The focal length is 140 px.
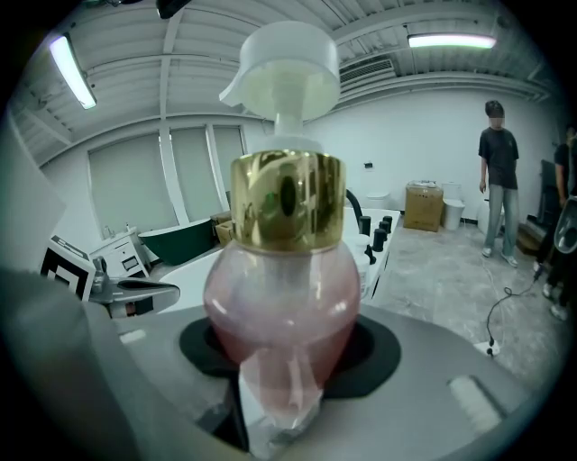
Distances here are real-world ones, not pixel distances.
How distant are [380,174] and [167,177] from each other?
4.382 meters

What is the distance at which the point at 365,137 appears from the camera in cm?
241.2

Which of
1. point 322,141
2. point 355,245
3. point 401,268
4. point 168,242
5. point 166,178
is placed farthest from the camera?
point 322,141

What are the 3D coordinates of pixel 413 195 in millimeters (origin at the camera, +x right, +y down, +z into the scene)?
(1898, -530, 1627)

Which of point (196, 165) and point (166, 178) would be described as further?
point (196, 165)

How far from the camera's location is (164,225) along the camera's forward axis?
86.12 inches

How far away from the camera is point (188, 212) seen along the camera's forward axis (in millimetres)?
2484

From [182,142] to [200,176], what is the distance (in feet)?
2.773

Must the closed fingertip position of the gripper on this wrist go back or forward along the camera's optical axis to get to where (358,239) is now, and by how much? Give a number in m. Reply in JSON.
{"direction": "forward", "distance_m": 0.161}

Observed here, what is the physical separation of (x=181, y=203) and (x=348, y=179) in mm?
3760

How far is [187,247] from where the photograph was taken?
6.472ft

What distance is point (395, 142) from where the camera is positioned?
6.695 ft

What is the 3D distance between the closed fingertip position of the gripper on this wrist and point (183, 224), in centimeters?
310.8

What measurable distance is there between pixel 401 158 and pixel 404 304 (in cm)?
277.3

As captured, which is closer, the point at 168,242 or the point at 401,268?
the point at 401,268

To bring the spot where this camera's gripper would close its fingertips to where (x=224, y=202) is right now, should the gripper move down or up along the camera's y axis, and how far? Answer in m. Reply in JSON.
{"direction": "up", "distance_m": 0.696}

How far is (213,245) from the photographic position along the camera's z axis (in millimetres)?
2383

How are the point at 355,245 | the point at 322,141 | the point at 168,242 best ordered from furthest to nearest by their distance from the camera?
the point at 322,141
the point at 168,242
the point at 355,245

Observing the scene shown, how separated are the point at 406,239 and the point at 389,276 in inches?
35.39

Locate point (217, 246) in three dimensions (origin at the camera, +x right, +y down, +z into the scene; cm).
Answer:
(-137.1, 30.6, 241.9)

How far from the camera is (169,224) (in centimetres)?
224.8

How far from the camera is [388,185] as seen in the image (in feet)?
8.105

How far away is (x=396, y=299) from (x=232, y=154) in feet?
12.759

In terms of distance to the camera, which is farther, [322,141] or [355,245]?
[322,141]

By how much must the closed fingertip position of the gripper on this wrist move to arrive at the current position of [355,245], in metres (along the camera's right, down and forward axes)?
(0.145, -0.022, 0.160)

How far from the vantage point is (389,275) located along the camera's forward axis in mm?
1062

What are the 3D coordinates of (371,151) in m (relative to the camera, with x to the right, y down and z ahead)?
(1.791, -1.712, 2.453)
